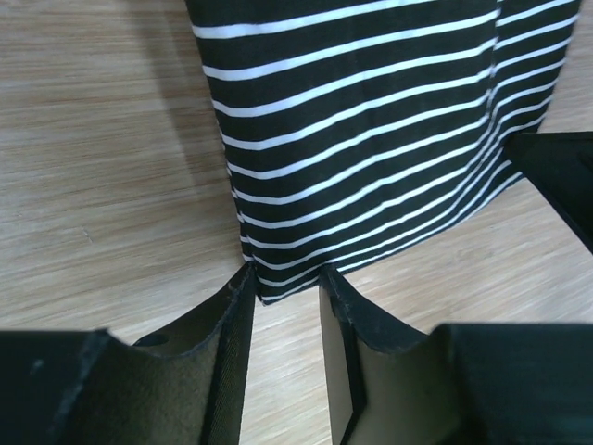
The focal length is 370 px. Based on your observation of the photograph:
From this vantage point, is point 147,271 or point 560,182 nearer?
point 147,271

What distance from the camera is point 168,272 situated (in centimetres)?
14.6

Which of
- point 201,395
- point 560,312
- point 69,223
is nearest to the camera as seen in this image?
point 201,395

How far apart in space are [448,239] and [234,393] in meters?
0.18

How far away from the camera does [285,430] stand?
22.9 cm

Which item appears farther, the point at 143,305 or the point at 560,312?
the point at 560,312

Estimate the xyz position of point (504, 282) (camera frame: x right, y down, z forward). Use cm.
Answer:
(16.3, 4.5, 28.4)

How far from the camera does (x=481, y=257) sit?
0.25 m

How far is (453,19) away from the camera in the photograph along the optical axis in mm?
135

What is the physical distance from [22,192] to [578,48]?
0.28 metres

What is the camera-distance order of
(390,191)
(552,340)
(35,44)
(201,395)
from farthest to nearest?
(390,191) → (35,44) → (201,395) → (552,340)

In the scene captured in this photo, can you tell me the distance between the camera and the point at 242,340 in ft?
0.34

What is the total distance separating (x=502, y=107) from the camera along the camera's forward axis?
7.08 inches

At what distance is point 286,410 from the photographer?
0.22 meters

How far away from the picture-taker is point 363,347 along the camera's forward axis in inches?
2.58

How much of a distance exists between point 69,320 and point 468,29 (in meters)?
0.19

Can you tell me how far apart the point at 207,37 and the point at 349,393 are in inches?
3.98

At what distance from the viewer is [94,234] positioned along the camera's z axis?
12.6 cm

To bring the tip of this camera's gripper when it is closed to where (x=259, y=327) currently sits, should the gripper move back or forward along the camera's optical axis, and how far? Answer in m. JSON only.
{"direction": "forward", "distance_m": 0.033}

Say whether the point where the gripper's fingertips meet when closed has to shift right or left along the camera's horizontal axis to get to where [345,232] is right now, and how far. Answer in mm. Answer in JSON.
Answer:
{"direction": "right", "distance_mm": 25}

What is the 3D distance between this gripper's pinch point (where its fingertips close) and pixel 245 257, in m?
0.02

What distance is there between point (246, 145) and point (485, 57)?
0.11m

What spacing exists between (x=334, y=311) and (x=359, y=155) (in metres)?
0.07

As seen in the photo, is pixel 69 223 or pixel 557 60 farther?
pixel 557 60

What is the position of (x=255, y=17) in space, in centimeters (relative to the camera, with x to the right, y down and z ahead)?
(-1.2, -5.9, 10.4)

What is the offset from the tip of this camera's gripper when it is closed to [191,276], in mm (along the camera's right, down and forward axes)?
(-41, 4, 2)

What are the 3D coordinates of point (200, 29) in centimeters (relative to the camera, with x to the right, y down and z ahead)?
(-2.8, -5.6, 10.4)
